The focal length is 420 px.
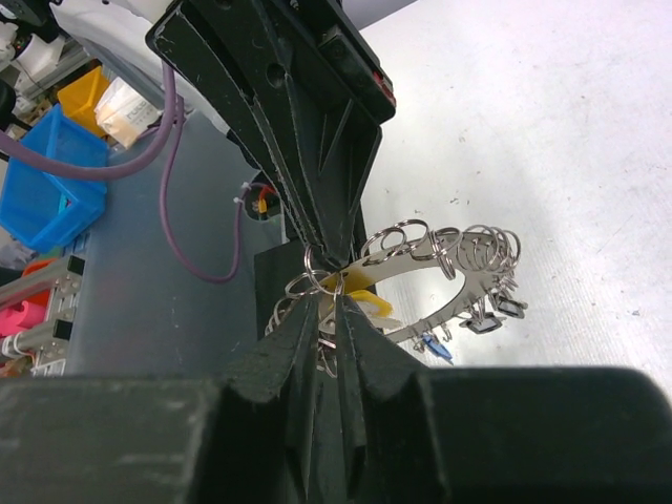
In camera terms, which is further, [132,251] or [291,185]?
[132,251]

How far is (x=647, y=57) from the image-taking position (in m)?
0.427

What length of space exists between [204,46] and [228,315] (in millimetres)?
417

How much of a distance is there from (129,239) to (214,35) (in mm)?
622

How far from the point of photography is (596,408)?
3.1cm

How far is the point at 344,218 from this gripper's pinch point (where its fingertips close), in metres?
0.048

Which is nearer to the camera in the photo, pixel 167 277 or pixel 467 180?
pixel 467 180

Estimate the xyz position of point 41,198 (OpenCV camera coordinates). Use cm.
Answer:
(-57.6, -10.2, 80.5)

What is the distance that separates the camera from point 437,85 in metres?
0.539

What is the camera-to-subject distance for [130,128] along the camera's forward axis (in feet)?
2.546

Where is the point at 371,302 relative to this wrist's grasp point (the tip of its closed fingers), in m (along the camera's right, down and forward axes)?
(0.020, 0.005, 0.038)

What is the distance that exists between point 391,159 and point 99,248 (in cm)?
55.2

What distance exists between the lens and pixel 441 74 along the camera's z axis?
545 millimetres

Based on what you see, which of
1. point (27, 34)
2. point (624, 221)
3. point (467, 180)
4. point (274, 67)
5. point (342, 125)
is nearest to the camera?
point (274, 67)

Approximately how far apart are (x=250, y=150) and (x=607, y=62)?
1.492ft

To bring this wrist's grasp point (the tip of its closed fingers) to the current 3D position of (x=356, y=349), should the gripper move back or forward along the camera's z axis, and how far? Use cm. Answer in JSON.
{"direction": "back", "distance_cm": 5.7}

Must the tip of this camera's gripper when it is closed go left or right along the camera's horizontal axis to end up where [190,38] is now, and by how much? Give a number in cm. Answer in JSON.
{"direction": "left", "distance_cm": 5.5}

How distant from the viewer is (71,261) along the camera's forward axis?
0.726 meters

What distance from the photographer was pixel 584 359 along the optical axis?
34.5 centimetres

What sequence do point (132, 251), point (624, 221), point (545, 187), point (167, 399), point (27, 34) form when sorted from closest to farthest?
point (167, 399) → point (624, 221) → point (545, 187) → point (132, 251) → point (27, 34)

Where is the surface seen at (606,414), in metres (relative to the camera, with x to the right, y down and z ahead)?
(0.021, 0.012, 0.031)

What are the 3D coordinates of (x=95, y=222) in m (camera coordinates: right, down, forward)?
(-0.455, -0.054, 0.781)

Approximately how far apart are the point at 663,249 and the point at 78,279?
830 millimetres

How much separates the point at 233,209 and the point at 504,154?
0.377m

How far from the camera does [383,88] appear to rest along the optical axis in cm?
20.3

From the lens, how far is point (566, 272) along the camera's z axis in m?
0.378
